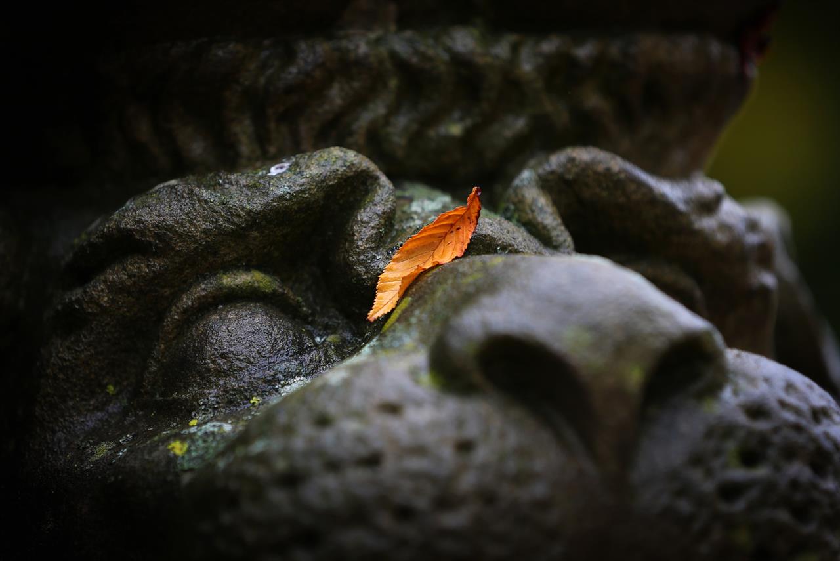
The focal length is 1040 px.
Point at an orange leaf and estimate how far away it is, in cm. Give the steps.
Location: (426, 252)
Edges: (368, 313), (480, 194)
Apparent size = sqrt((480 - 368)^2 + (313 - 194)^2) = 163 px
Physical size ≈ 6.0 cm
Distance from the camera = focal length * physical size / apparent size = 1040 * 6.0 / 163 = 38.3 cm
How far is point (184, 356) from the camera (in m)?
0.391
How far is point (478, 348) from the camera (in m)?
0.311
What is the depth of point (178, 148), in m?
0.442
